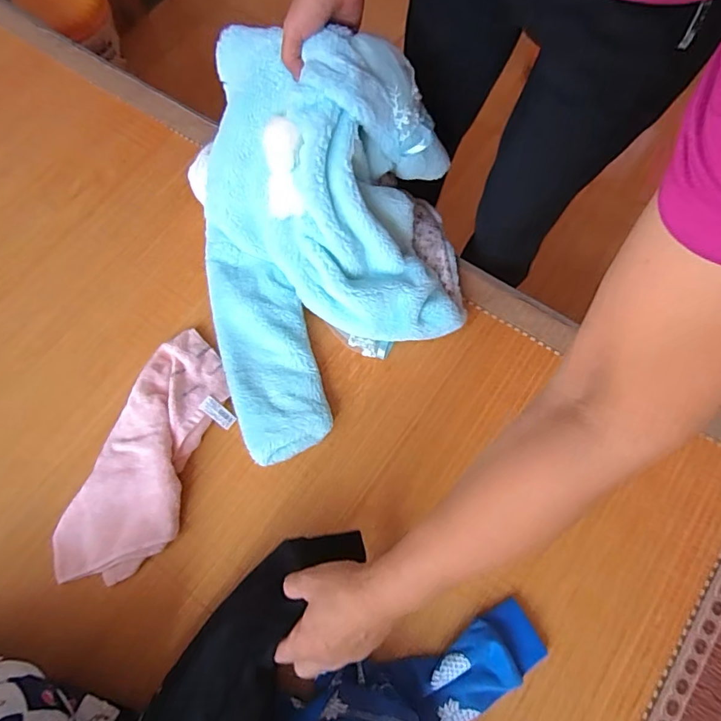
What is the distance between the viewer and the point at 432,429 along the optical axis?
648mm

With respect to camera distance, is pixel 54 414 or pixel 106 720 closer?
pixel 106 720

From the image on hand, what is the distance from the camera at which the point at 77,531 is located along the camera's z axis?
579mm

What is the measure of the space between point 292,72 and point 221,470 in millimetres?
490

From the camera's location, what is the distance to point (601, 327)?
0.882ft

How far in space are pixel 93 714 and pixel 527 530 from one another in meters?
0.483

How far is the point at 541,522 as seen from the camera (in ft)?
0.939

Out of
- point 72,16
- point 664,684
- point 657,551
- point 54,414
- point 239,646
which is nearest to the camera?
point 239,646

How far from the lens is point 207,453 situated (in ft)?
2.081

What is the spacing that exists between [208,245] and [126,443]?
304 mm

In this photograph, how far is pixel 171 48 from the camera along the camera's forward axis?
1.583 metres

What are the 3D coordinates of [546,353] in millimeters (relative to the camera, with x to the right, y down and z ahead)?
(252, -9, 666)

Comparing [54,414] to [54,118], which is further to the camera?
[54,118]

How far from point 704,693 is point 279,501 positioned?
513 mm

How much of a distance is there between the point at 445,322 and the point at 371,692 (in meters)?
0.439

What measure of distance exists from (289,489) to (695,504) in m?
0.503

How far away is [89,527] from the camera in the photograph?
0.582 m

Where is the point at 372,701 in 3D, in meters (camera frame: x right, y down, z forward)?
(0.012, 0.347, 0.485)

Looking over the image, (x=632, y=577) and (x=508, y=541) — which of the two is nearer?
(x=508, y=541)

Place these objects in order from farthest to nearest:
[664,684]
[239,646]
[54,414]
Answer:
[54,414] > [664,684] > [239,646]

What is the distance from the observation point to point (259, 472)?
624 millimetres

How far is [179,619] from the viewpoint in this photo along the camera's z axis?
21.89 inches

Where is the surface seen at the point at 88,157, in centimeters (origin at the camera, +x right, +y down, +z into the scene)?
(-47.1, -35.1, 82.6)
